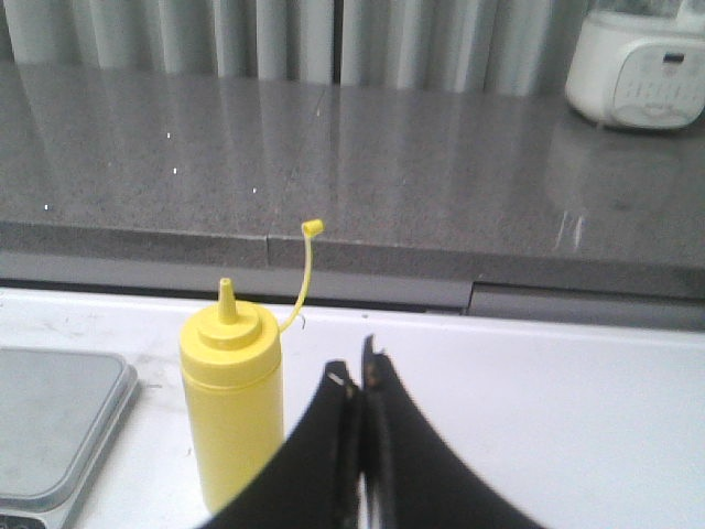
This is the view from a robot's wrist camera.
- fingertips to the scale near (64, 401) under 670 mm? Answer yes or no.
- Yes
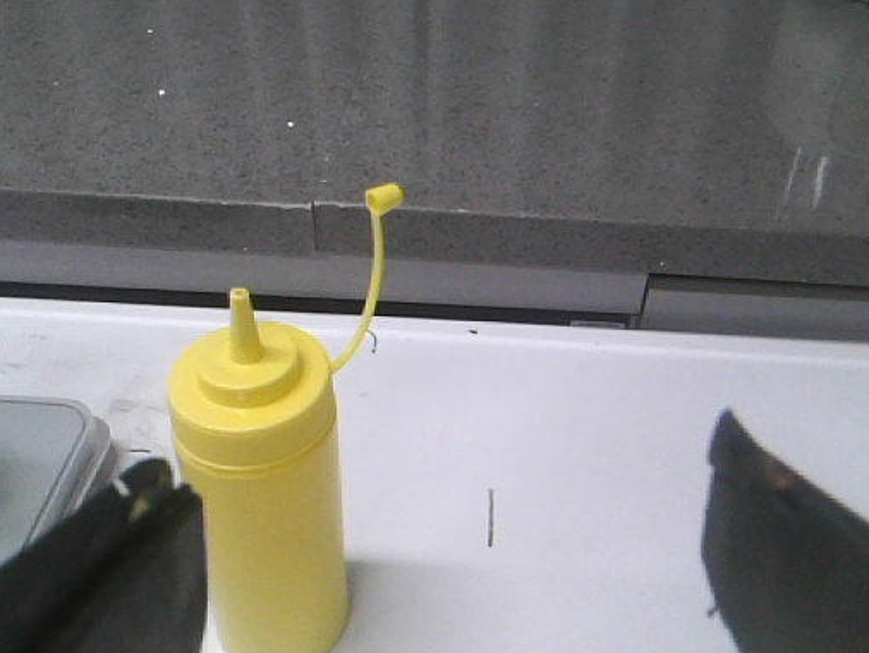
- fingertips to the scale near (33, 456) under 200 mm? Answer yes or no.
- No
